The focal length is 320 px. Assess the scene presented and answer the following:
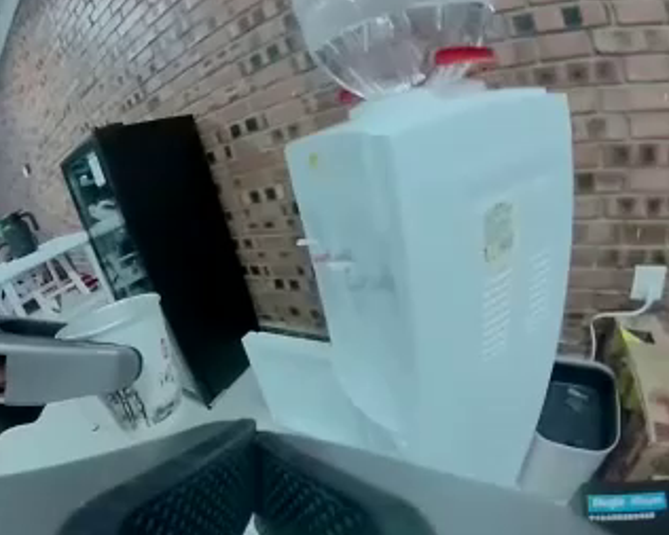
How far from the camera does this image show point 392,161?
0.835 ft

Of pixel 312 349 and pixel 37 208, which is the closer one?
pixel 312 349

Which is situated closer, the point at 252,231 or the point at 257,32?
the point at 257,32

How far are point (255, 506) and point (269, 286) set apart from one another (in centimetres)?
115.3

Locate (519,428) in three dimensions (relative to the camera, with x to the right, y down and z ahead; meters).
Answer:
(0.332, 0.272, 0.506)

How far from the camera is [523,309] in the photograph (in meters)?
0.387

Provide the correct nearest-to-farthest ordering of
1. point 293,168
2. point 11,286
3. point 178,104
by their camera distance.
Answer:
1. point 293,168
2. point 11,286
3. point 178,104

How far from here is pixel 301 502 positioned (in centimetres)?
7.9

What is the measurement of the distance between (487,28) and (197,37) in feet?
3.060

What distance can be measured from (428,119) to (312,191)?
207 mm

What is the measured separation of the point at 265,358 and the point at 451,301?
0.574 meters

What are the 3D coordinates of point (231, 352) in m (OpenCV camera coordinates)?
(-0.392, 0.336, 1.166)

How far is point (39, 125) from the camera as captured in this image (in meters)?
1.518

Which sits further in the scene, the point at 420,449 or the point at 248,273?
the point at 248,273

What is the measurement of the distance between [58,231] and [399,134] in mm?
3142

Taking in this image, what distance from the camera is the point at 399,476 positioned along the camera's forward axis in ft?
0.256

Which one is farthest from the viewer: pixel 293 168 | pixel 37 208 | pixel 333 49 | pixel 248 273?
pixel 37 208

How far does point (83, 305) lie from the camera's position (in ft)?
3.133

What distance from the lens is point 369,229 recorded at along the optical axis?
326 millimetres

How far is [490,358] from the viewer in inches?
15.24

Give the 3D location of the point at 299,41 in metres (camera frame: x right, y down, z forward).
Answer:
(-0.066, -0.605, 0.742)

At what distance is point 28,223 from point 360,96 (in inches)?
63.85

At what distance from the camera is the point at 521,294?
37.5 cm
